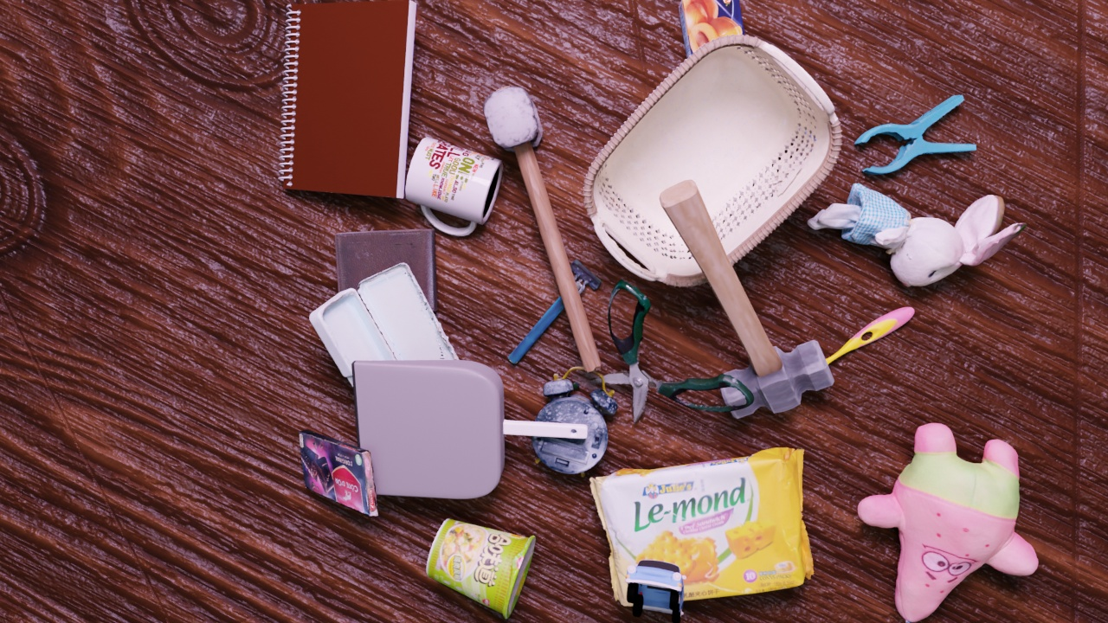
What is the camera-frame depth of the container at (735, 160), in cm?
81.6
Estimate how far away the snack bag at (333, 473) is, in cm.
92.7
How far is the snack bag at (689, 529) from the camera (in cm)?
92.3
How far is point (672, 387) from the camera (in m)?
0.865
